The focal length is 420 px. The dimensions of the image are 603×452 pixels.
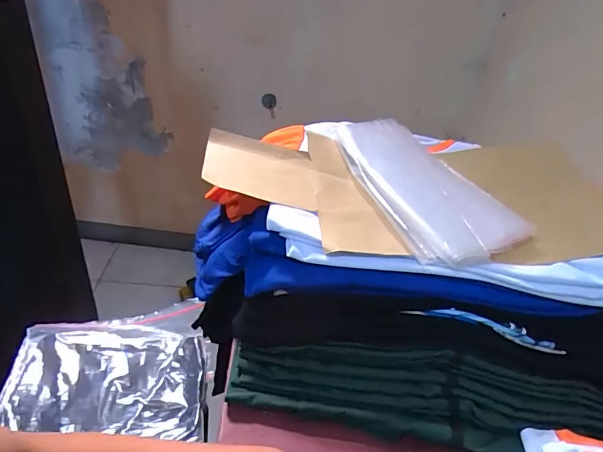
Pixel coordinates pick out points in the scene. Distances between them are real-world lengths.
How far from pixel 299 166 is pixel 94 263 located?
1.447m

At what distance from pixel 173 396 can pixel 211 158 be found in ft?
1.181

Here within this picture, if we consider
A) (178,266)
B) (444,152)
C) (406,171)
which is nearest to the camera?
(406,171)

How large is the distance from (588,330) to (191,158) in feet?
4.402

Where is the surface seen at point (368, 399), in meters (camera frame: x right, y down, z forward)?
(0.084, 0.218, 0.532)

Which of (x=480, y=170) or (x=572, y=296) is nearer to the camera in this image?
(x=572, y=296)

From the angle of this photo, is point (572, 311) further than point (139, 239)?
No

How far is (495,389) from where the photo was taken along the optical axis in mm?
541

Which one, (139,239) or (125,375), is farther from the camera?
(139,239)

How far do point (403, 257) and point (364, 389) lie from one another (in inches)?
6.87

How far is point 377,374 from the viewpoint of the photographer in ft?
1.760

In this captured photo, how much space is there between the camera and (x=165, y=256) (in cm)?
180.6

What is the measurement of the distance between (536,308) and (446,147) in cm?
34.5

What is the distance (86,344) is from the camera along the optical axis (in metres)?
0.690

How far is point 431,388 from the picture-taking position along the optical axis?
0.530m

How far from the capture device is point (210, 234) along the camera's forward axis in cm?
66.5

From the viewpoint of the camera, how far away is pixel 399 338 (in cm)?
53.5

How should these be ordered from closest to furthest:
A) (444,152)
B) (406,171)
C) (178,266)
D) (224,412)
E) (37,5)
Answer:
1. (224,412)
2. (406,171)
3. (444,152)
4. (37,5)
5. (178,266)

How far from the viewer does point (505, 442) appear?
20.50 inches

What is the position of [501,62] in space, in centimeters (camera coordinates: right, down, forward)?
(67.3, -55.2, 142.6)

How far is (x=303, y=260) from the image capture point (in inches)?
20.09

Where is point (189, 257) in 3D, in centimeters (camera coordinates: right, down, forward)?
(-47.2, 13.2, 179.2)

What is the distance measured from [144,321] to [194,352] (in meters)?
0.135
